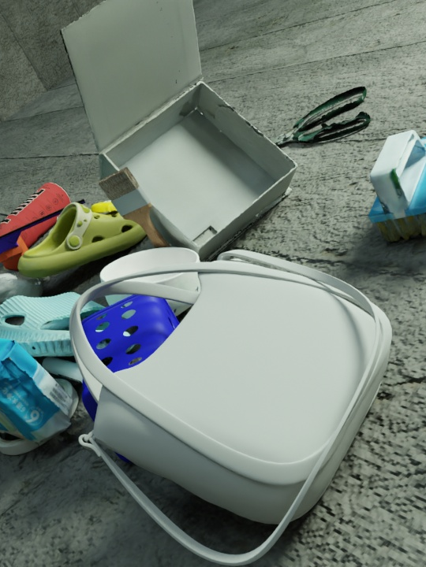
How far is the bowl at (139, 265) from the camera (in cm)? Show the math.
Opposite edges: (100, 279), (199, 279)
True span across the line of sight ≈ 10.2 cm
Span in the image = 199 - 100 = 99 px
Focal length ≈ 720 px
Distance = focal length * true span / span in the image = 720 * 10.2 / 99 = 74.2 cm
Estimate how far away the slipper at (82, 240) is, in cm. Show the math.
Opposite edges: (17, 269), (141, 226)
True span across the line of sight ≈ 17.5 cm
Span in the image = sqrt((141 - 17)^2 + (269 - 226)^2) = 131 px
Distance = focal length * true span / span in the image = 720 * 17.5 / 131 = 96.2 cm
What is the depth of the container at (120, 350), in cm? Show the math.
Opposite edges: (168, 303), (81, 399)
True span across the line of sight ≈ 10.8 cm
Span in the image = sqrt((168 - 81)^2 + (399 - 303)^2) = 130 px
Distance = focal length * true span / span in the image = 720 * 10.8 / 130 = 59.8 cm
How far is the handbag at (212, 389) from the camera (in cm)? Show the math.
Opposite edges: (70, 334), (392, 334)
True span across the line of sight ≈ 21.9 cm
Span in the image = 392 - 70 = 322 px
Distance = focal length * true span / span in the image = 720 * 21.9 / 322 = 49.0 cm
